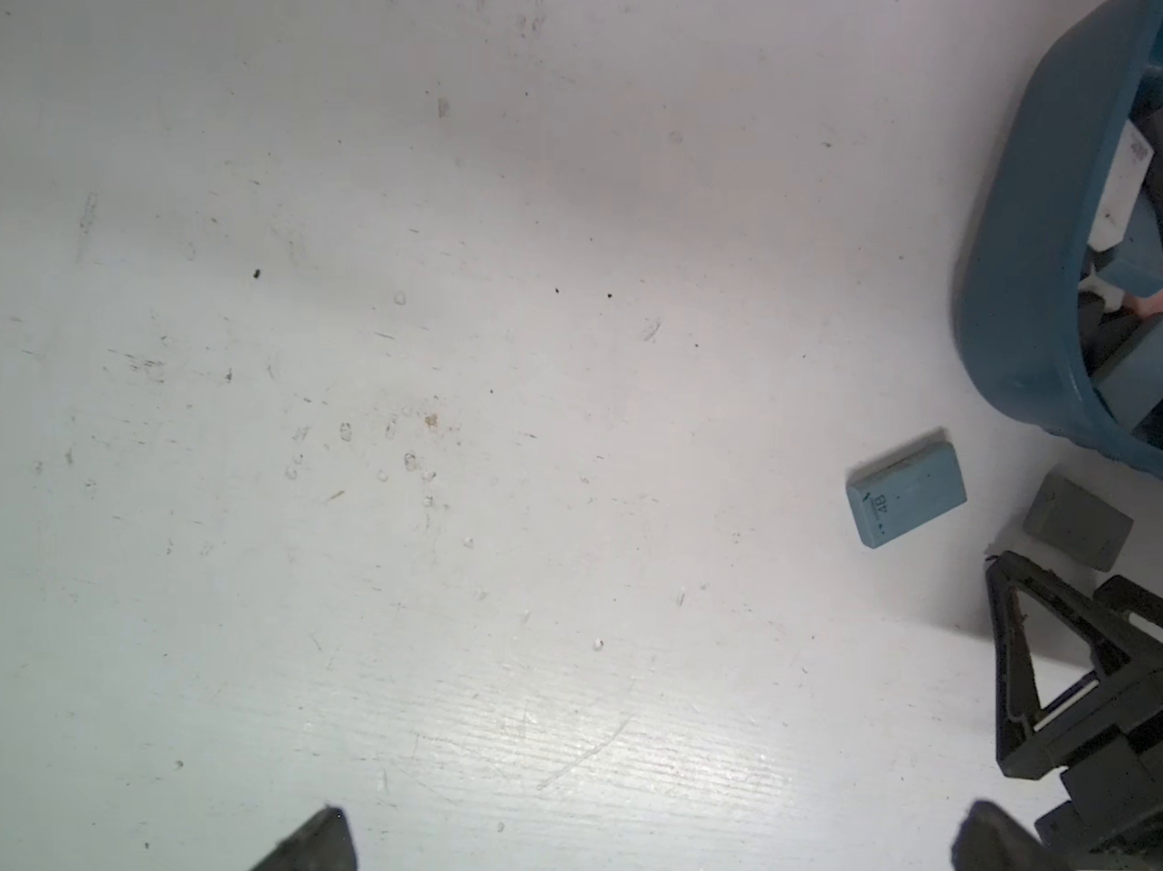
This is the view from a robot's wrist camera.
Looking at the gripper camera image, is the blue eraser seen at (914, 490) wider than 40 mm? no
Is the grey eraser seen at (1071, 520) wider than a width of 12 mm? yes
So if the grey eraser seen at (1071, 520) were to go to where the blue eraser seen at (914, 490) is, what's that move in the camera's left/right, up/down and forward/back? left: 75 mm, then up: 12 mm, then back: 19 mm
